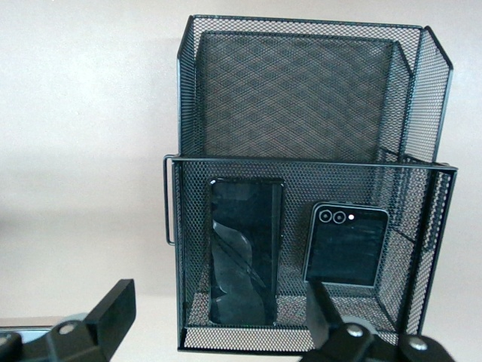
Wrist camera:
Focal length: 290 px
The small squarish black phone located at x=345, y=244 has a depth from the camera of 27.9 cm.
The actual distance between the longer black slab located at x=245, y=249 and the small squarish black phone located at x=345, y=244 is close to 9.6 cm.
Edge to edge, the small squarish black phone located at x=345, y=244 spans 7.0 cm.
